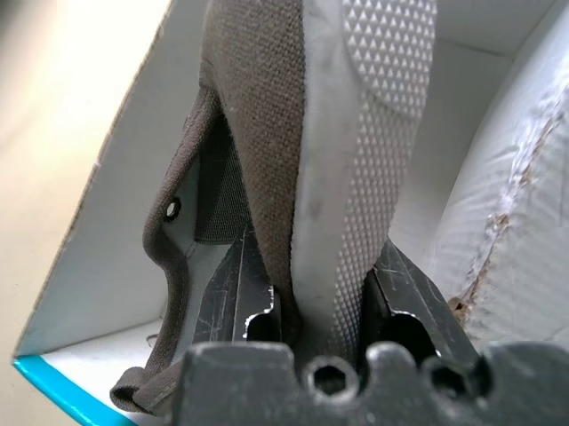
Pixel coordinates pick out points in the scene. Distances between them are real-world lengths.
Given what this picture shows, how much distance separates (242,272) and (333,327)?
0.064ft

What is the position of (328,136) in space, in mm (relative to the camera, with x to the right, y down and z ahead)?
(7, -12, 54)

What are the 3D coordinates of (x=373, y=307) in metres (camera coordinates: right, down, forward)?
(0.016, 0.016, 0.061)

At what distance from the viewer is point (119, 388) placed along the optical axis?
0.342 ft

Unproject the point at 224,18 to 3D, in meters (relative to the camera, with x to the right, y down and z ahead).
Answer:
(-0.010, -0.034, 0.060)

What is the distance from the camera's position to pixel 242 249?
7.2 cm

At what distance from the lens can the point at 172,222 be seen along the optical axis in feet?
0.318

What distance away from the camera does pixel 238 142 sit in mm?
61

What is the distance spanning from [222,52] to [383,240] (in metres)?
0.044

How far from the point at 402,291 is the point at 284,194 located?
0.087 feet

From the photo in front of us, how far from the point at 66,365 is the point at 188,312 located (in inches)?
2.35

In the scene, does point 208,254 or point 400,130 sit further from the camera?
point 208,254

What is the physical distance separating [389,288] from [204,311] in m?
0.032

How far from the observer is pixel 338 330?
6.5 centimetres

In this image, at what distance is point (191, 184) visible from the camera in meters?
0.099

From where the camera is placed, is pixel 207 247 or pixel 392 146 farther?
pixel 207 247

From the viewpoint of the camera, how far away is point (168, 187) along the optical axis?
0.088 meters

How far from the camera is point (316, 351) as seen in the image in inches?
2.60

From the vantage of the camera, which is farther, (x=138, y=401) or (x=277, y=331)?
(x=138, y=401)

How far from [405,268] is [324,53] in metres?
0.041

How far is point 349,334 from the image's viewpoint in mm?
66
